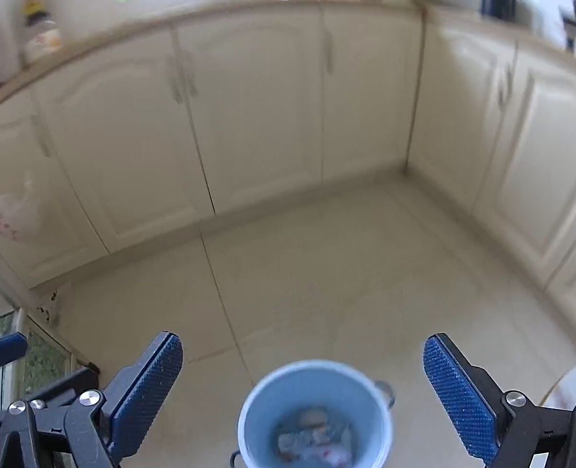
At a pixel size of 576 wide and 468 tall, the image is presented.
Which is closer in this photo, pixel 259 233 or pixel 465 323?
pixel 465 323

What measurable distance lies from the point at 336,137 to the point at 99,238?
941 mm

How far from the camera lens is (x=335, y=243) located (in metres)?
1.044

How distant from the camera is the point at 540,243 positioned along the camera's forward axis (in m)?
0.704

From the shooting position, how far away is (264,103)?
0.871 meters

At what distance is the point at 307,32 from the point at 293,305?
833 millimetres

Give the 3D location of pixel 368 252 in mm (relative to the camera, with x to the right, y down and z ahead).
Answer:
(276, 63, 1003)

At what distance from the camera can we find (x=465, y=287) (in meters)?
0.852

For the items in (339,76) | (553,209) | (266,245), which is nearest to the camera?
(553,209)

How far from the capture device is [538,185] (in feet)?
2.173

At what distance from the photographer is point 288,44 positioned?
30.16 inches

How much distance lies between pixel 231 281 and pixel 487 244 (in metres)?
0.946

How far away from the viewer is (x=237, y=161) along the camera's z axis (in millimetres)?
972

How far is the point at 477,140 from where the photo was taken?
2.776 feet

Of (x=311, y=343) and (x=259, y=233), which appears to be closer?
(x=311, y=343)

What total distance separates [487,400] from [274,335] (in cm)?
78.4

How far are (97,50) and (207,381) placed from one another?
3.088 feet

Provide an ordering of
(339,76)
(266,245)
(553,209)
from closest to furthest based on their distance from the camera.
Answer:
(553,209) → (339,76) → (266,245)

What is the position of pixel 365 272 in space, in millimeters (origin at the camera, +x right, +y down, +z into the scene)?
(252, 125, 940)

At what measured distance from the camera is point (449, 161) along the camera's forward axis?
1018 millimetres

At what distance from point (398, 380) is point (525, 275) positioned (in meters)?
0.610

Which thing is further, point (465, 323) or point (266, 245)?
point (266, 245)

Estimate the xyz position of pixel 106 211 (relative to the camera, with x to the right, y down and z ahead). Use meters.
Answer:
(-0.616, -0.085, 0.881)
